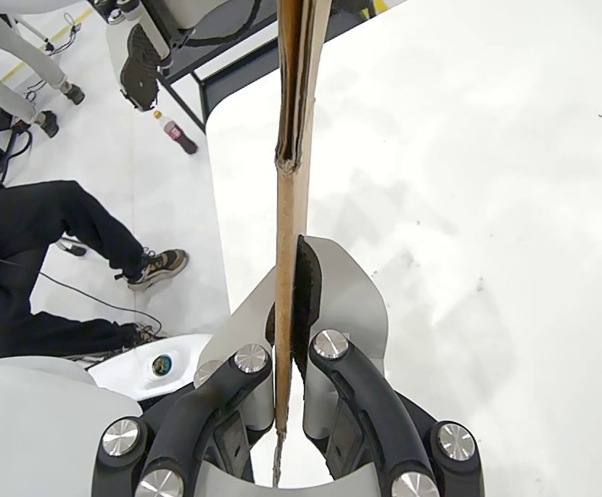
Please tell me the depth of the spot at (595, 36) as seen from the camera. 34.2 cm.
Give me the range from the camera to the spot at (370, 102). 42.0 cm.
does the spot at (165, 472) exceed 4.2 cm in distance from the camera Yes.
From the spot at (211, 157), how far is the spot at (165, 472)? 46.1 cm.
